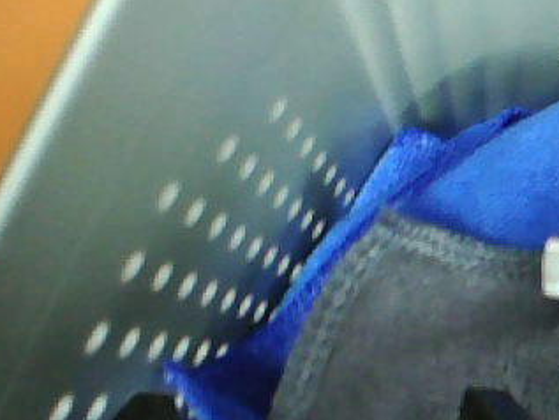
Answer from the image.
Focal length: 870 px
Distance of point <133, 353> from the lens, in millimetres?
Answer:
122 millimetres
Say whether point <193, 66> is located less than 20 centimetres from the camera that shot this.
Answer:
yep
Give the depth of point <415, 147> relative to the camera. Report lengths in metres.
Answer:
0.188 metres
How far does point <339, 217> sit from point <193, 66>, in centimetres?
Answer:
8.8 centimetres
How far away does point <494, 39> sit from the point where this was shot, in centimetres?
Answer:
17.9 centimetres
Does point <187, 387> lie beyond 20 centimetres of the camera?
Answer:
nope
